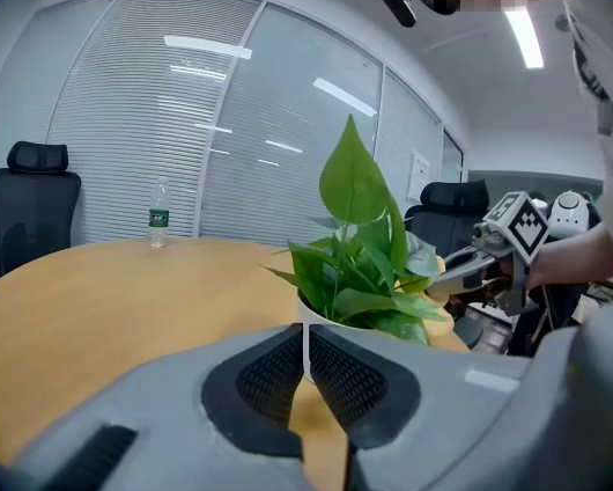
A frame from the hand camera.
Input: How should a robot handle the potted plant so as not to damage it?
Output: It should grip the pot gently and steadily, keeping it upright and avoiding the leaves.
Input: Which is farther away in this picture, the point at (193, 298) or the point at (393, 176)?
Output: point at (393, 176)
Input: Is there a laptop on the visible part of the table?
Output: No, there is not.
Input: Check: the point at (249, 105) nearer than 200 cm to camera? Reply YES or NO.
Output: YES
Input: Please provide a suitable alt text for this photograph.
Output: A gripper's view of an office with a leafy potted plant at a wooden-toned table, with black chairs and blinds in the background.
